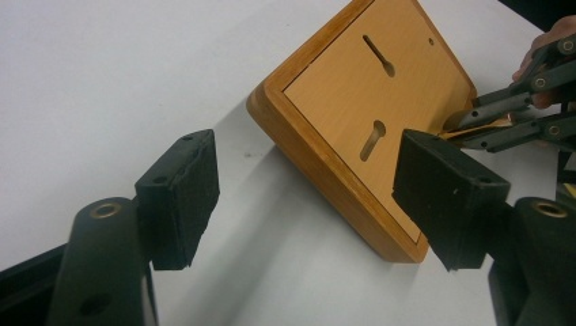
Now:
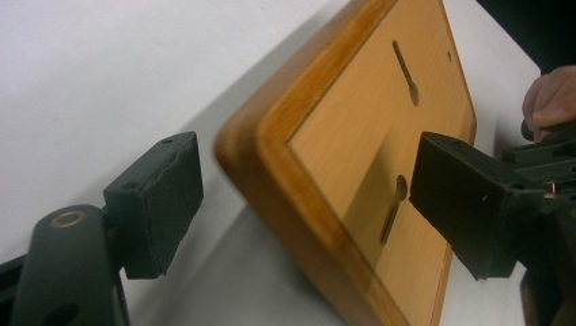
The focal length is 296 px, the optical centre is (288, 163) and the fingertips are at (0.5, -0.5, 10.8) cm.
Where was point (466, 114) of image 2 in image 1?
[459, 84]
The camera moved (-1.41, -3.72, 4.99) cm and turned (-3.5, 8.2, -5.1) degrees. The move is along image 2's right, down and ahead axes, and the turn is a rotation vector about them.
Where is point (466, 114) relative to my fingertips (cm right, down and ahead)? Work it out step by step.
In image 1: (459, 84)
Lens distortion: small
With the camera's turn undone = (459, 84) rotated by (3.5, -8.2, 5.1) degrees = (415, 84)
Shift in x = 415 - 466 = -51 px
Pixels from centre = 415 - 288 = 127 px
Depth = (focal length · move right - pixels from centre · move ahead) / shift = (296 · (-1.41) - 127 · 4.99) / (-51) = (-417.36 - 633.73) / (-51) = -1051.09 / (-51) = 20.6 cm
Right of the camera = (x - centre x) · depth / focal length = (466 - 288) · 20.6 / 296 = 12.4 cm
Down from the camera = (y - centre y) · depth / focal length = (114 - 163) · 20.6 / 296 = -3.4 cm
Offset = (right, down, depth) - fingertips = (12.4, -3.4, 20.6) - (0.5, -0.5, 10.8) = (11.9, -2.9, 9.8) cm
Between the fingers? no
